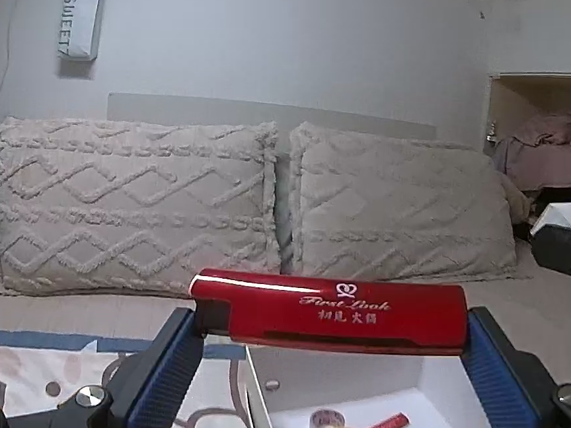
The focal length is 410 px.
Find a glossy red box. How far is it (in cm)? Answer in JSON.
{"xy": [332, 309], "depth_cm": 10.7}
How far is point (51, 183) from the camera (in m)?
0.702
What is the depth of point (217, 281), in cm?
11.2
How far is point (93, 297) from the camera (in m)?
0.742
